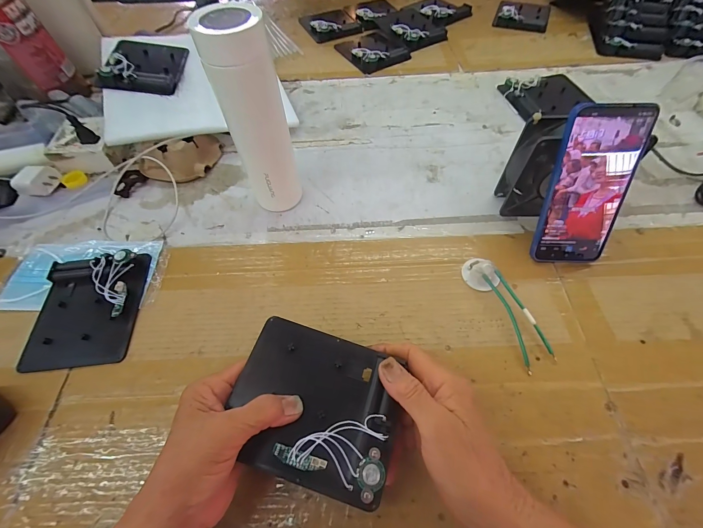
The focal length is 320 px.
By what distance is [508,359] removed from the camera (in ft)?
1.042

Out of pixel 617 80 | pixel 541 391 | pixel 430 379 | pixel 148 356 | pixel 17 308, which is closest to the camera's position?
pixel 430 379

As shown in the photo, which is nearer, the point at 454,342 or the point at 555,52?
the point at 454,342

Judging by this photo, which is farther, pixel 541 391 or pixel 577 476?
pixel 541 391

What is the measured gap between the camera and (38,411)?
0.309 meters

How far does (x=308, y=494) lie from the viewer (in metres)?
0.267

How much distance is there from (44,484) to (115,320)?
14.9 centimetres

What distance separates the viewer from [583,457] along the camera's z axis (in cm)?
27.3

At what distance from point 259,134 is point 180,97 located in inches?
10.59

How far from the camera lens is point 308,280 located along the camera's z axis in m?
0.375

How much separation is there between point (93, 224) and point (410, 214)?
0.438 m

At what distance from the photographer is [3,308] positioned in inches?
14.97

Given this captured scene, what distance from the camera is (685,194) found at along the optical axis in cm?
42.7

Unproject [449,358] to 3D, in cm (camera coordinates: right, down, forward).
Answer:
(9.9, 9.5, 32.2)

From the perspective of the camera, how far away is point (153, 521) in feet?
0.621

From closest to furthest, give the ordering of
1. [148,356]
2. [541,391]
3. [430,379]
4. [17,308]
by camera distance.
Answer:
[430,379]
[541,391]
[148,356]
[17,308]

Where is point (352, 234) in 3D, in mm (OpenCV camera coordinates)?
(1, -38, 411)

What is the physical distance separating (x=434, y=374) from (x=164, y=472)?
197mm

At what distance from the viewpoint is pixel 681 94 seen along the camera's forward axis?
0.534 meters

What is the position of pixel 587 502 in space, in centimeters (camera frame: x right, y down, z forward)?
(19.0, 19.2, 25.5)

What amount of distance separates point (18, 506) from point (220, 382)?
0.214 metres

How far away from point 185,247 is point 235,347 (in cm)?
15.8

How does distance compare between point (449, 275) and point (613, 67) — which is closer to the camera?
point (449, 275)
